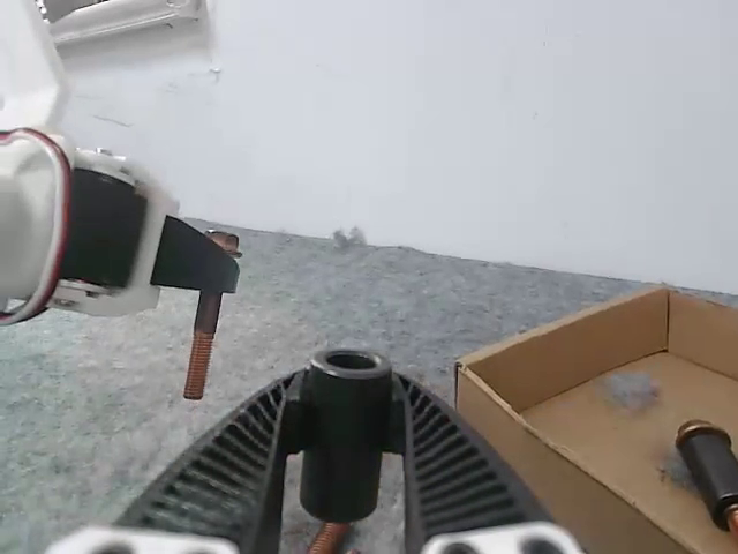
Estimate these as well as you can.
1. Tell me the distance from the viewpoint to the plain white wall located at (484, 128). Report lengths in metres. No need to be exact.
approx. 0.43 m
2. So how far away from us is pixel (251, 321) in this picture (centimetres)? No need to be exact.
approx. 38 cm
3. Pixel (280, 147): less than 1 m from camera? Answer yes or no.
yes
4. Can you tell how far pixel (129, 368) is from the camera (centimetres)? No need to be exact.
approx. 33 cm
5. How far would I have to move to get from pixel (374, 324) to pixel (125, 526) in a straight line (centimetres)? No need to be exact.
approx. 29 cm
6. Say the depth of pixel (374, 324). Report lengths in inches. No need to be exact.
approx. 14 in
